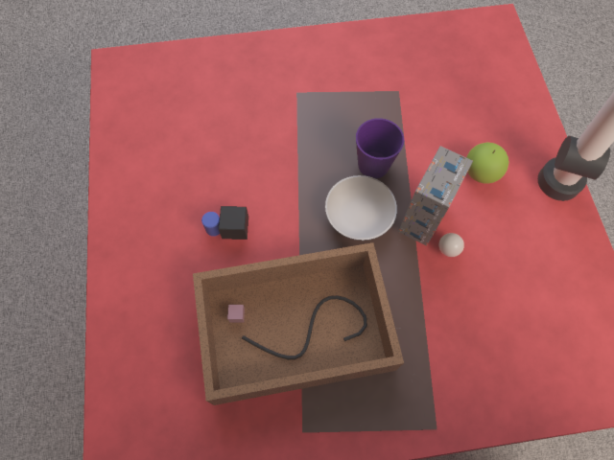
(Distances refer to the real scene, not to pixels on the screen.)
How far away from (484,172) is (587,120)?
1150 mm

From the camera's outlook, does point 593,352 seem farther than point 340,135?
No

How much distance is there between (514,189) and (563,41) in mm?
1310

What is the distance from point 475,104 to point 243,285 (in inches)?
23.64

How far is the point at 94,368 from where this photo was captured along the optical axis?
861 millimetres

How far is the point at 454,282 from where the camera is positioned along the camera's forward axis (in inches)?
36.34

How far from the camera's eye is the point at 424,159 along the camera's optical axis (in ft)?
3.35

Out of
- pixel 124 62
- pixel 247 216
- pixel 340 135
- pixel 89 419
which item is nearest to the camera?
pixel 89 419

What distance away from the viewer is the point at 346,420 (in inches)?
32.65

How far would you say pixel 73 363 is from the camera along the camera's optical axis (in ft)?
4.92

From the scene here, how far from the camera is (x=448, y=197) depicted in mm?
806

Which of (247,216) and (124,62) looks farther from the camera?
(124,62)

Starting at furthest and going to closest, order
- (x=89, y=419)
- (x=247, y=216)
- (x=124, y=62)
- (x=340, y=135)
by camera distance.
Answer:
(x=124, y=62)
(x=340, y=135)
(x=247, y=216)
(x=89, y=419)

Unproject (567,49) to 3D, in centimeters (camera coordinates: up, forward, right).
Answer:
(68.1, 197.1, 98.1)

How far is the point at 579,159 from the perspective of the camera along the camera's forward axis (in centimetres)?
89.1

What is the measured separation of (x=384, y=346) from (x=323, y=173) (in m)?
0.35

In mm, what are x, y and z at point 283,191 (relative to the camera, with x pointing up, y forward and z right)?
(74, 993, -45)

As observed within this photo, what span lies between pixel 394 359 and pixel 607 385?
36.8 centimetres

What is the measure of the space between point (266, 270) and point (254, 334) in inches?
4.45

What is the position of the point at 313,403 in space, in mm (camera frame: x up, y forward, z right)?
(-279, 839, 10)

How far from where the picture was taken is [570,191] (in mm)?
957

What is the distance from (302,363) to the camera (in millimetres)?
861

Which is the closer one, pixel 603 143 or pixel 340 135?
pixel 603 143
